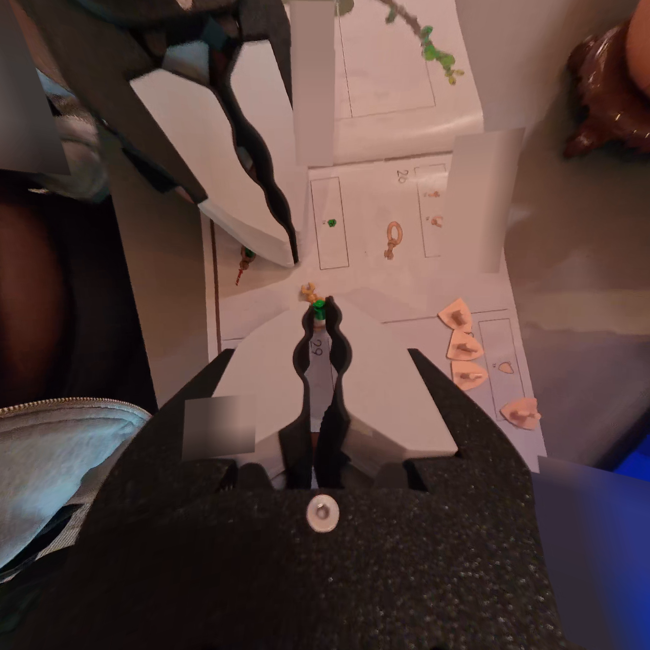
In this picture, how far from the camera is the spot at pixel (594, 261)? Roughly is fine. Spell it out.
Answer: sixteen centimetres
Which would the camera see as farther away: the spot at pixel (520, 377) or the spot at pixel (186, 101)?
Answer: the spot at pixel (520, 377)
From where this photo was taken, how far away is the spot at pixel (359, 217)? Roughly is fine. Spell it out.
Answer: seventeen centimetres
From this vantage point, how far off is the spot at pixel (185, 343)? Roughly is fine. Spell it out.
Answer: sixteen centimetres
